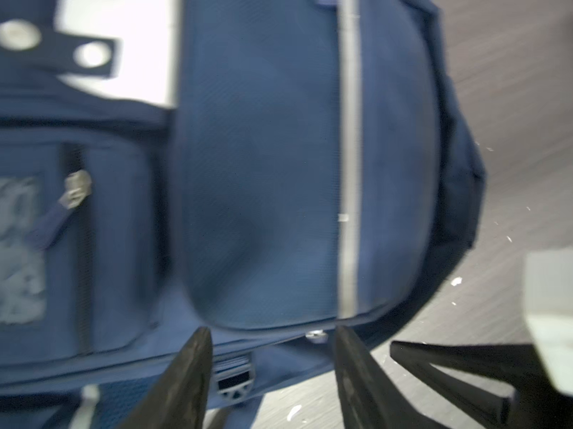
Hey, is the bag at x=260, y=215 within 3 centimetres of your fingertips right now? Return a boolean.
false
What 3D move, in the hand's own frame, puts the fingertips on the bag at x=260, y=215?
0.3 centimetres left, 2.1 centimetres up, 6.2 centimetres forward
